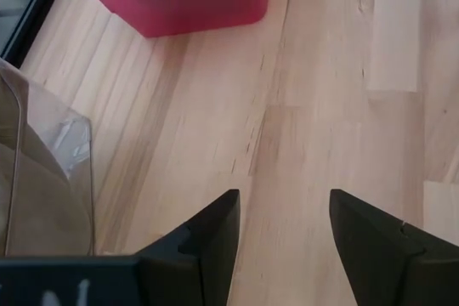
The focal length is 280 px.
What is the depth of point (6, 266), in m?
0.04
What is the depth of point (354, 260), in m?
0.08
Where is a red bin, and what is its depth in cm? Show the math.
Location: (160, 17)
Edge pixels: (123, 18), (260, 18)
Span in the image = 260 - 123 = 137 px
True span ≈ 16.7 cm
Depth = focal length * true span / span in the image = 280 * 16.7 / 137 = 34.1 cm
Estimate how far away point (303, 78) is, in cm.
27.7
